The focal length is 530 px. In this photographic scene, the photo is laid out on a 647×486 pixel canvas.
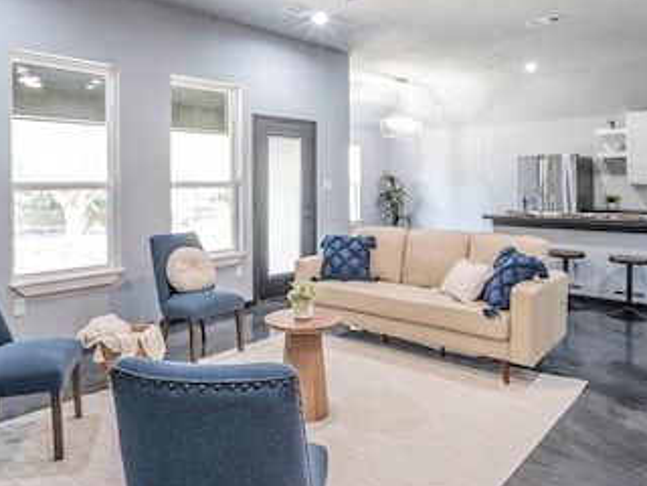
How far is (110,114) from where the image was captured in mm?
4590

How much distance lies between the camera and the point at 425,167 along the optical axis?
1051 centimetres

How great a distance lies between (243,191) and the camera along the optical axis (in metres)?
5.61

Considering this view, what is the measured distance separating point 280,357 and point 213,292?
770 millimetres

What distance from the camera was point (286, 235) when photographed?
6213 mm

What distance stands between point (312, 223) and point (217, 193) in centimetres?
133

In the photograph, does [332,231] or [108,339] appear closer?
[108,339]

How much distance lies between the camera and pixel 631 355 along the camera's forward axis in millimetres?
4285

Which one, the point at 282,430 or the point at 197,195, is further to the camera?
the point at 197,195

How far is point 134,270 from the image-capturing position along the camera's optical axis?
477 centimetres

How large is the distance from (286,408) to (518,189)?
8.45 m

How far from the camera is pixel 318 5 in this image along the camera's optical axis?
4.86 metres

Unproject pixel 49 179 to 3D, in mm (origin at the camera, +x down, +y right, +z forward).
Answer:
(-541, -2263, 4314)

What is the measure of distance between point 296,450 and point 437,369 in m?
2.71

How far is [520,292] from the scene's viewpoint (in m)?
3.56

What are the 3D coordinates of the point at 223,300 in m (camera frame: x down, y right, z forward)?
(0.44, -0.80, 4.27)

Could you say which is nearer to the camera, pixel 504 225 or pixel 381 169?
pixel 504 225

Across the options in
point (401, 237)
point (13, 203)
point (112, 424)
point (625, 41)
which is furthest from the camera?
point (625, 41)

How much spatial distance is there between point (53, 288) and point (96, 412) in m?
1.40

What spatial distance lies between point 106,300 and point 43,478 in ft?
7.19

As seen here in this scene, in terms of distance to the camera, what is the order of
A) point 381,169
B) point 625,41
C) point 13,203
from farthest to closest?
point 381,169 > point 625,41 > point 13,203

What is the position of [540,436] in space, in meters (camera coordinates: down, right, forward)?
(1.02, 1.16, 2.99)

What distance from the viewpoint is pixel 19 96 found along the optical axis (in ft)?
13.4
